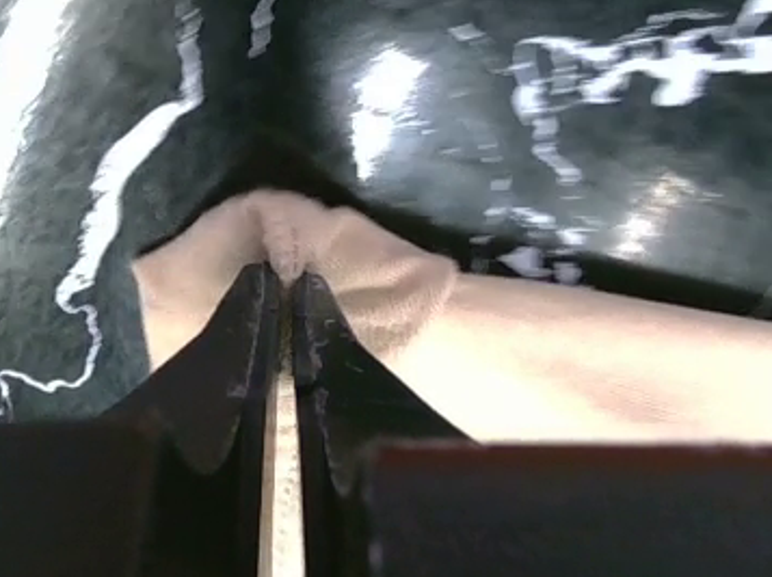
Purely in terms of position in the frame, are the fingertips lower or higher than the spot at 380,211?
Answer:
lower
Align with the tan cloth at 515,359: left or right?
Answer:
right
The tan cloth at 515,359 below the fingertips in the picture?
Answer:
yes
